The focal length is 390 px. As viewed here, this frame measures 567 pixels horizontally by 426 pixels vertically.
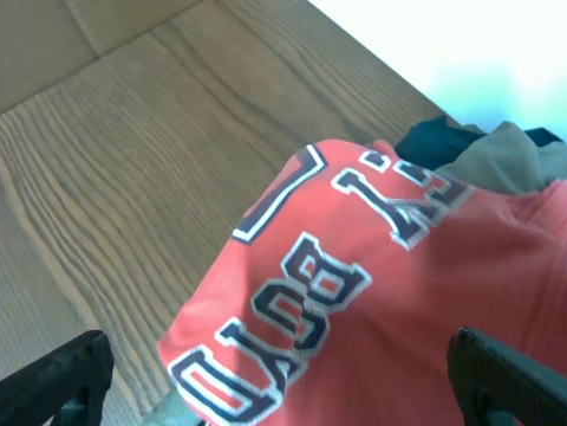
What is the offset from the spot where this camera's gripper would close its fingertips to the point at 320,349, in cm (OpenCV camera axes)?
(1.7, 2.3, 6.5)

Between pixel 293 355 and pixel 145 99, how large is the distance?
0.959 ft

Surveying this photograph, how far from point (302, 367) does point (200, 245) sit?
0.552ft

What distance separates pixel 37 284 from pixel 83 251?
4.1cm

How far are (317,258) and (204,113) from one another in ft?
0.768

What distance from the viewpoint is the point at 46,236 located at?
308 millimetres

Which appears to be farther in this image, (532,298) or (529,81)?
(529,81)

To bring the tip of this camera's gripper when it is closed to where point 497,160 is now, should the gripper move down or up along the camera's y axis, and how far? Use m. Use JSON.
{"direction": "up", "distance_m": 0.064}

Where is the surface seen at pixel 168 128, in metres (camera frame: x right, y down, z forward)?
(-0.105, -0.077, 0.350)

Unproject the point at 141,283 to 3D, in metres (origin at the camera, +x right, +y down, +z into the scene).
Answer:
(-0.109, 0.054, 0.294)

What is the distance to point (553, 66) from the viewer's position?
0.834 ft

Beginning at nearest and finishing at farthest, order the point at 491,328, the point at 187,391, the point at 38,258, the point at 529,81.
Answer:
the point at 491,328, the point at 187,391, the point at 529,81, the point at 38,258

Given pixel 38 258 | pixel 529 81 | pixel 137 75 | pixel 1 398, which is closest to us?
pixel 1 398

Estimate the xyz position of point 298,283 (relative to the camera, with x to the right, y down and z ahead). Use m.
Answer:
(0.007, 0.032, 0.173)

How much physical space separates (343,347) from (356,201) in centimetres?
6.3

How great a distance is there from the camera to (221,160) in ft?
1.106

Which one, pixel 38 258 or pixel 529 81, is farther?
pixel 38 258

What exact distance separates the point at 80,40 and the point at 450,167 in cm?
37.8

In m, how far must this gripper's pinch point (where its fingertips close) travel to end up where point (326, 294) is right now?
0.074

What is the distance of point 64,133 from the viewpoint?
13.64 inches

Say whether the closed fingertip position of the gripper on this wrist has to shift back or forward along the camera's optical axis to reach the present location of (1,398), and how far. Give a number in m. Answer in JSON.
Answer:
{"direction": "back", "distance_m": 0.034}

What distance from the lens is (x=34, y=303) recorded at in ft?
0.941

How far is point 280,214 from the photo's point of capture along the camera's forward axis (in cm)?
18.7

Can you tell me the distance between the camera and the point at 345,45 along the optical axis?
15.36 inches

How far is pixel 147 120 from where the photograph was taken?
35.3 cm

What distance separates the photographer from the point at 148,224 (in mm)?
313

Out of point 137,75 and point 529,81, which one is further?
point 137,75
